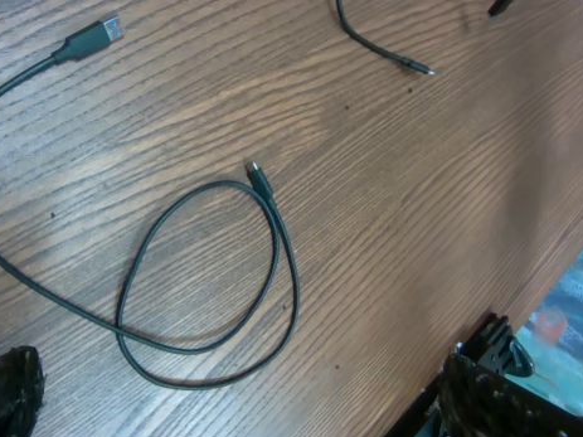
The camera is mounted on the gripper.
1. Do you need to move left to be aligned with the USB plug seen at (91, 39)?
a: Yes
b: No
a
2. What forward advance puts the fingertips level with the USB plug seen at (91, 39)?
a: 10.5 centimeters
b: 14.8 centimeters
c: 7.5 centimeters
d: 20.8 centimeters
d
3. As seen by the hand camera, should the hand move up or down to line up on the USB plug seen at (91, 39)?
a: down
b: up
b
